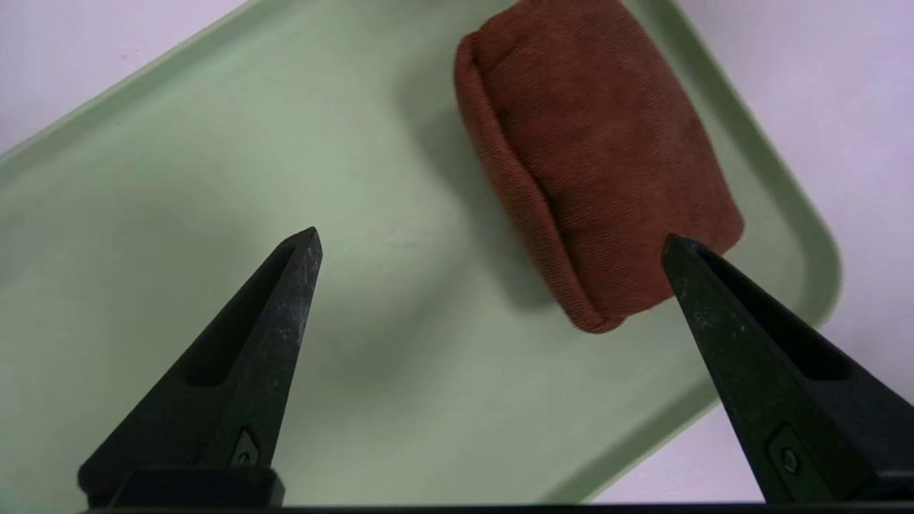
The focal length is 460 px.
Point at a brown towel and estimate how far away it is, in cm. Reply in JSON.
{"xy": [585, 129], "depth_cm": 15.8}
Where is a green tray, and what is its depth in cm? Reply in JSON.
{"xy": [280, 130], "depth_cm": 21.1}
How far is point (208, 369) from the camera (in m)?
0.078
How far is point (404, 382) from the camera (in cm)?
21.2
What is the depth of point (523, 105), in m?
0.158
